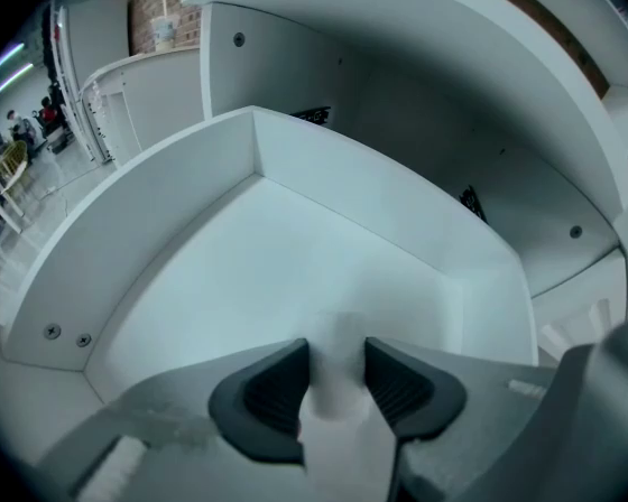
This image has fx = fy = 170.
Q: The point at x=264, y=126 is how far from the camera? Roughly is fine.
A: 156 mm.
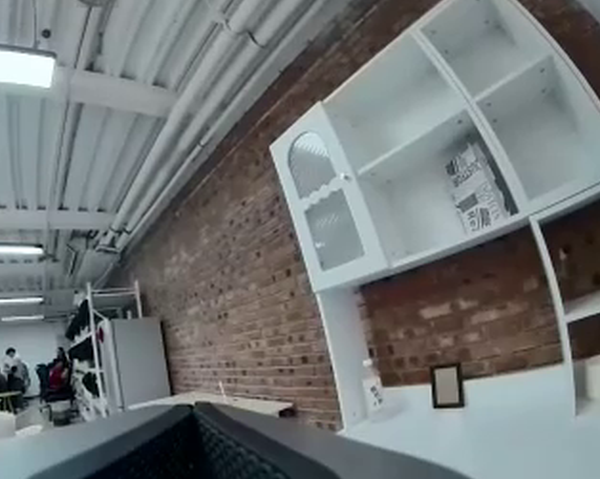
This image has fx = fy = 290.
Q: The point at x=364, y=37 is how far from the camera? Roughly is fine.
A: 1308 mm.
